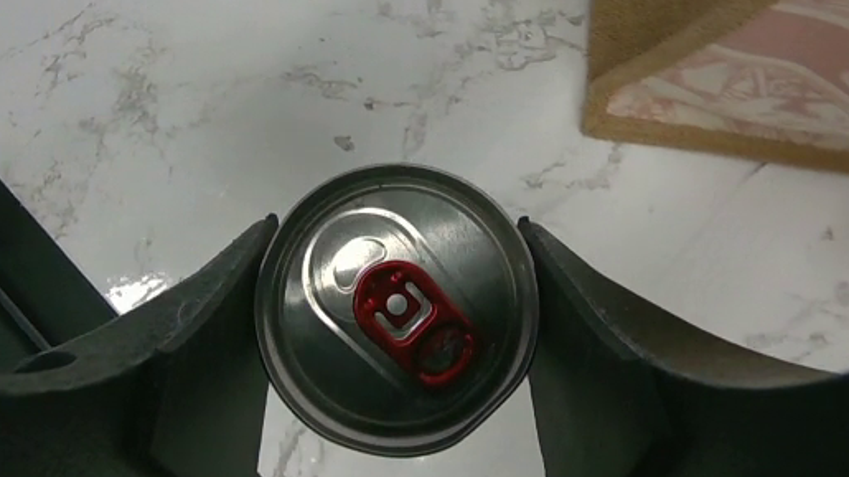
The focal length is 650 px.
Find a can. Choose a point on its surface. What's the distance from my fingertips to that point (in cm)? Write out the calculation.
Where the fingertips would meet: at (399, 237), depth ≈ 14.9 cm
Can: at (398, 309), depth ≈ 11.8 cm
Forward = object depth − fingertip depth = 11.8 − 14.9 = -3.1 cm
Right of the fingertips ≈ 0.0 cm
Down from the fingertips ≈ 0.9 cm
Total distance = √(forward² + right² + down²) = √((-3.1)² + 0.0² + 0.9²) = 3.2 cm
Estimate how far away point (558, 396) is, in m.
0.108
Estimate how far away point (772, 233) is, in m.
0.352
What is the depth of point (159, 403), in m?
0.072
